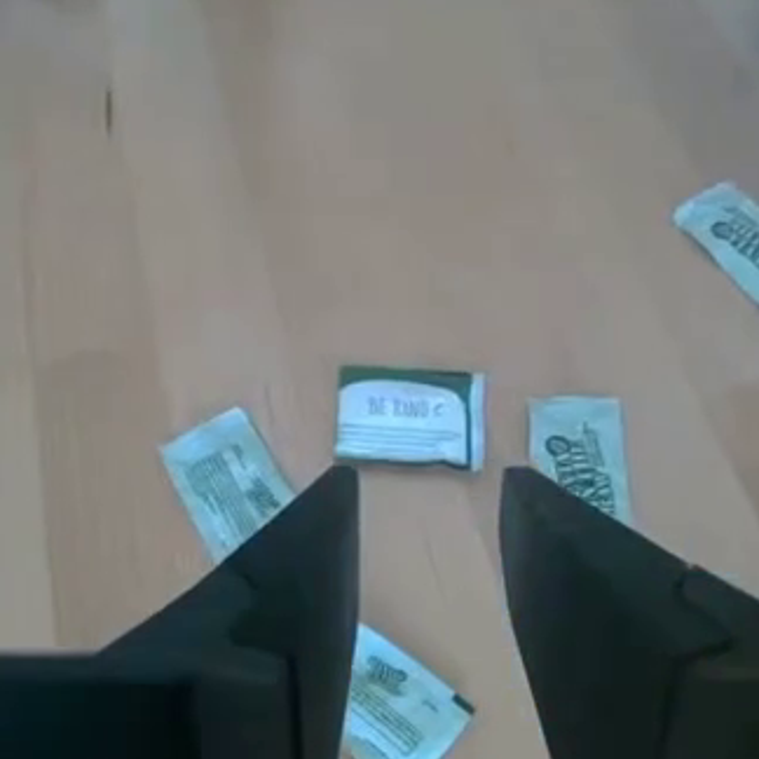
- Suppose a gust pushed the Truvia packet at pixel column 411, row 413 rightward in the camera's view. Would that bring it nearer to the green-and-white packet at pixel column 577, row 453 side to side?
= yes
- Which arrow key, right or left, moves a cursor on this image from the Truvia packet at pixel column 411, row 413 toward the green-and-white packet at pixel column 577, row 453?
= right
